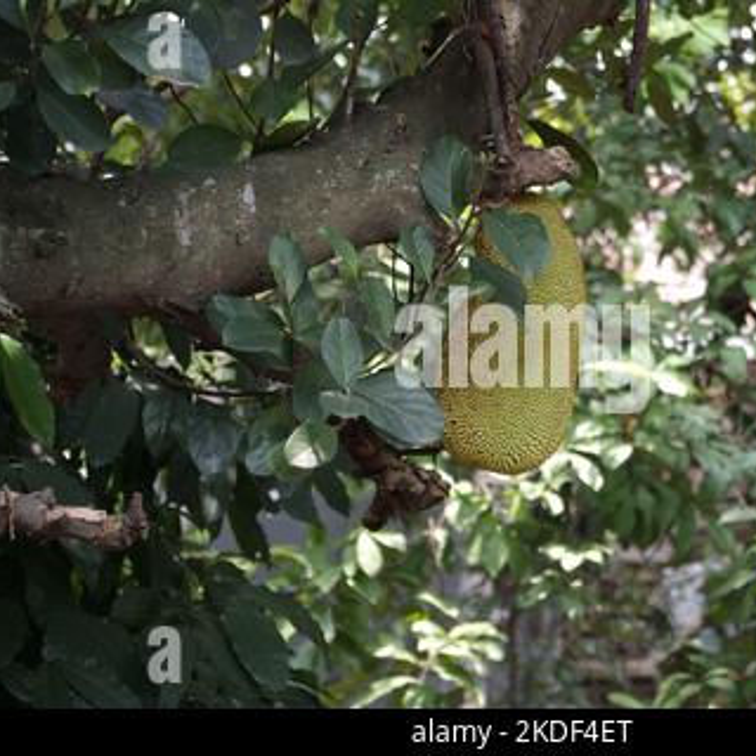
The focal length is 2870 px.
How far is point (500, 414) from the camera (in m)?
4.022
